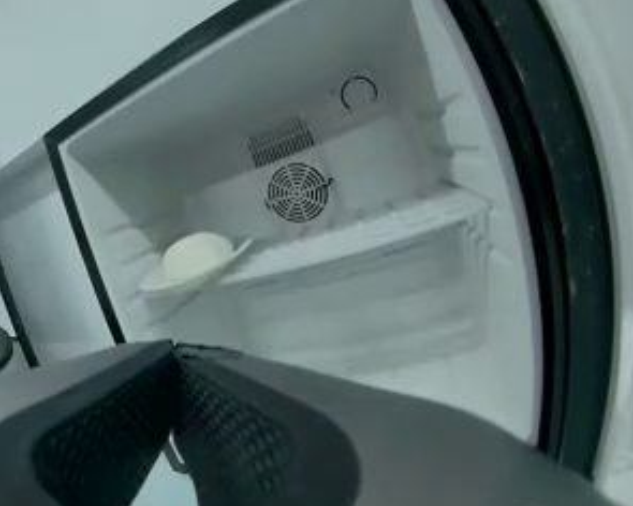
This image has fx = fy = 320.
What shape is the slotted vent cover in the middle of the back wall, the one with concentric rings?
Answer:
Round, like a circle
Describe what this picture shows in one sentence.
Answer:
A gripper is in front of an open, mostly empty white compartment with a shelf, a round vent on the back wall and a pale rounded item on a dish at the left.
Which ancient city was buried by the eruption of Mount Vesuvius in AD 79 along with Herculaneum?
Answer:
Pompeii
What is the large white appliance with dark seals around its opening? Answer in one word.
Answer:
Refrigerator
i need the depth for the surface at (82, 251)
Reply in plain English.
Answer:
It's 29.5 cm away.
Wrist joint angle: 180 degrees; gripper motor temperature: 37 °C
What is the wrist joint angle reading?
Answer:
180 degrees
